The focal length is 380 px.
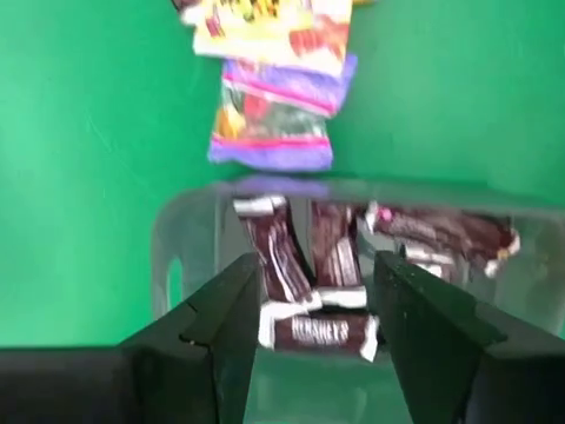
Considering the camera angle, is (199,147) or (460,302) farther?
(199,147)

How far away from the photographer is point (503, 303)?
23.6 centimetres

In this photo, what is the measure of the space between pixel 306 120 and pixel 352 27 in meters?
0.056

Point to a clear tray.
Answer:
[372, 250]

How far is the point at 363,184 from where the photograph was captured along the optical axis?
0.734ft

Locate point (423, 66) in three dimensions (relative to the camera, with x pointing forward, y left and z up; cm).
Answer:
(21.0, -7.7, 8.0)

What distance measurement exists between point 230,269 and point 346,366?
193 millimetres

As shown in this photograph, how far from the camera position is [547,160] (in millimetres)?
218

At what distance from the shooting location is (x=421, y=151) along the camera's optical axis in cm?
22.2

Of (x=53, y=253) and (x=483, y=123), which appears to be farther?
(x=53, y=253)

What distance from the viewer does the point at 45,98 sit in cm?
23.0

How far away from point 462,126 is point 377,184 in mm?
57

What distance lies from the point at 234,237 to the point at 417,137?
0.406ft

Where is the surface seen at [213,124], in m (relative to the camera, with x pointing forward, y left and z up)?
(0.227, 0.041, 0.052)

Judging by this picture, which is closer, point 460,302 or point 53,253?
point 460,302

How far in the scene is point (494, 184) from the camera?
22.3 cm

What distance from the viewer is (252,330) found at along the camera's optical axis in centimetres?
8.9

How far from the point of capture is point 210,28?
200mm
